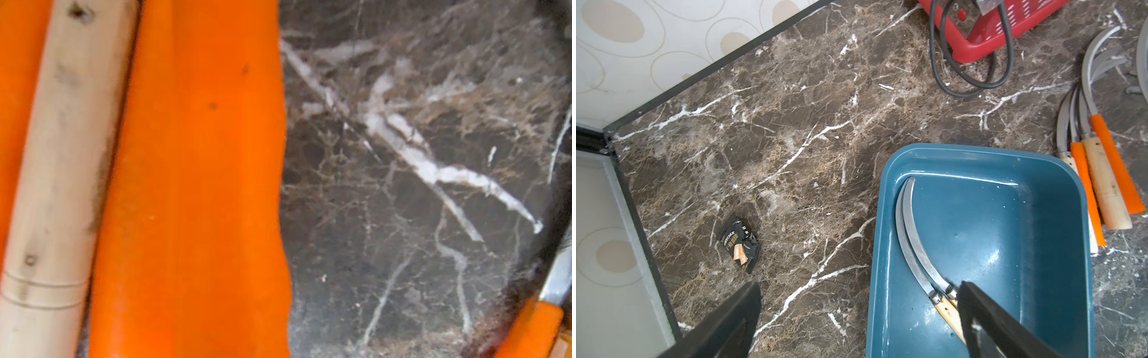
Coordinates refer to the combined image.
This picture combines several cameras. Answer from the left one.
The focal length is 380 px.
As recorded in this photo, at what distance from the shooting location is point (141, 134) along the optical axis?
0.11 meters

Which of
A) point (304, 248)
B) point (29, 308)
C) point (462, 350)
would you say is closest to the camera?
point (29, 308)

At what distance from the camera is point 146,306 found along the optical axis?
0.359ft

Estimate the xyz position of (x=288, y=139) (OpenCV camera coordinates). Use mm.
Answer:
(0, -12, 133)

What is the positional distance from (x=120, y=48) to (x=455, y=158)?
4.59 inches

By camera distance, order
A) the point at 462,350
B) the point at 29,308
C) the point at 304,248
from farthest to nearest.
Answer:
the point at 462,350, the point at 304,248, the point at 29,308

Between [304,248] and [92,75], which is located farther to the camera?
[304,248]

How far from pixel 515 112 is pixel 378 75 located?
53 mm

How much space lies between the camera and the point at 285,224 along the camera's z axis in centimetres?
13.6

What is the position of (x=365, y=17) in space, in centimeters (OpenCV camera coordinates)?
(2.4, -4.7, 13.6)

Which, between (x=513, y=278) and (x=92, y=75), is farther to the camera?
(x=513, y=278)

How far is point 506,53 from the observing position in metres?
0.15

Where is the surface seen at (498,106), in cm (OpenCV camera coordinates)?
(7.3, -2.2, 15.1)

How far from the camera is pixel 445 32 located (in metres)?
0.14

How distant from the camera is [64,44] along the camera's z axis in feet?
0.32

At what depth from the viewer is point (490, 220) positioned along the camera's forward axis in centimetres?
15.5

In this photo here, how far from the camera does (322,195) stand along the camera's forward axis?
138mm

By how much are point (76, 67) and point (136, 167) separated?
28mm

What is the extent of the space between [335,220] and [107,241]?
77 millimetres

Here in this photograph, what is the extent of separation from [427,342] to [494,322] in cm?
2.9

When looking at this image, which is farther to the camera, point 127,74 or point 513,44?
point 513,44

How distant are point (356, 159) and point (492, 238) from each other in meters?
0.06

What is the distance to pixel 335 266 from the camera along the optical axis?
0.14 meters
